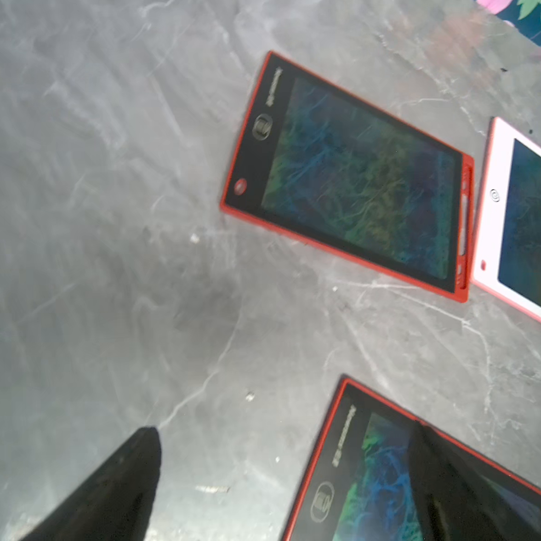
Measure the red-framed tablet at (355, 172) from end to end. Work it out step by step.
Actual size ≈ 22.4 cm
Opposite edges: (241, 129), (471, 217)
Apparent size = √((471 - 241)² + (217 - 129)²) = 246 px
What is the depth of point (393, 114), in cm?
29.4
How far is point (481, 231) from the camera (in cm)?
29.3
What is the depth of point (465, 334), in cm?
26.5
